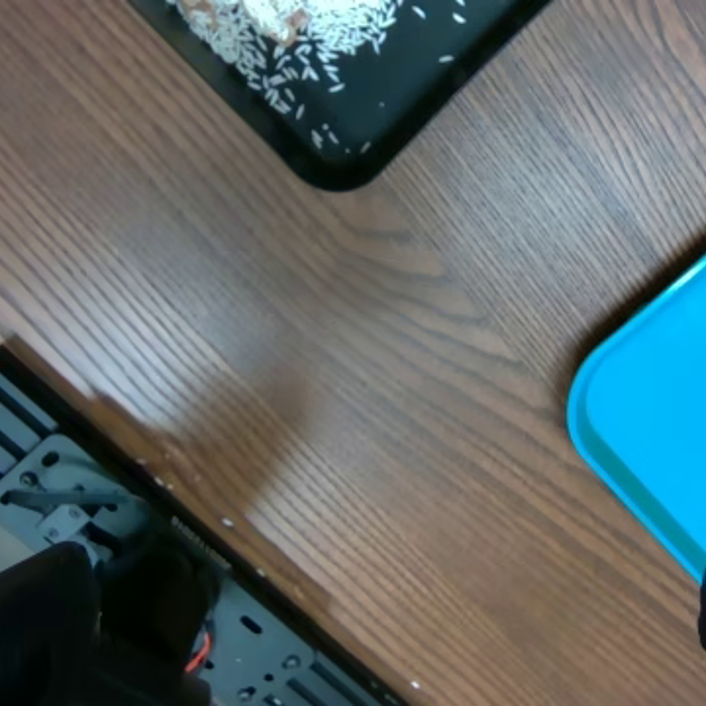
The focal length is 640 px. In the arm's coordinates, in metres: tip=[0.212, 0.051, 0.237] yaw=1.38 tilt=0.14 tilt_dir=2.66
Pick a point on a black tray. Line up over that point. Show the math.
Black tray: at (397, 81)
Where the gripper would land: (381, 269)
Error right in the picture ≈ 0.007 m
Error up in the picture ≈ 0.090 m
Picture right, in the arm's axes = (cos(yaw), sin(yaw)) = (cos(1.38), sin(1.38)) = (0.190, 0.982)
Picture up, in the arm's axes = (-sin(yaw), cos(yaw)) = (-0.982, 0.190)
Move = error right × picture right + error up × picture up = 0.007 × (0.190, 0.982) + 0.090 × (-0.982, 0.190) = (-0.087, 0.024) m
Goal = tip + move = (0.212, 0.051) + (-0.087, 0.024) = (0.125, 0.075) m
Distance to move = √((-0.087)² + 0.024²) = 0.090 m
Lined up to begin with (within 0.02 m)? 0.090 ≥ 0.02, so no
